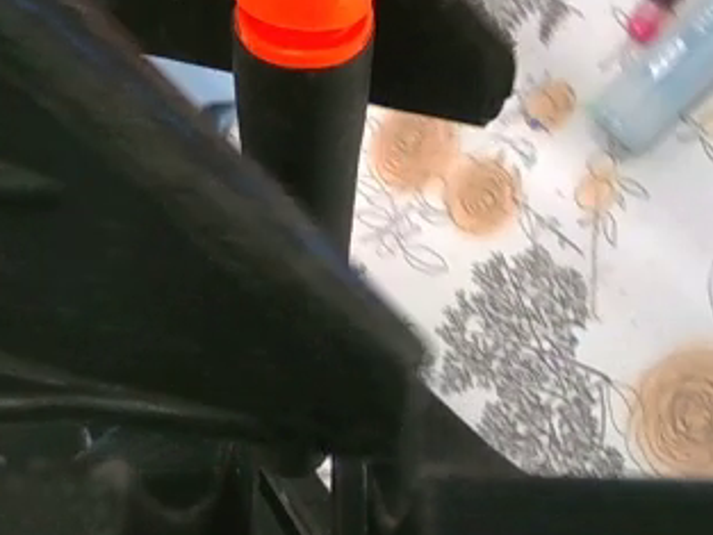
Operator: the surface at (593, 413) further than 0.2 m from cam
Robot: yes
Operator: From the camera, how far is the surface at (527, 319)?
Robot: Relative to the camera, the surface at (527, 319) sits at a depth of 0.295 m.
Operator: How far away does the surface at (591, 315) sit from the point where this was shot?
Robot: The estimated depth of the surface at (591, 315) from the camera is 0.282 m.
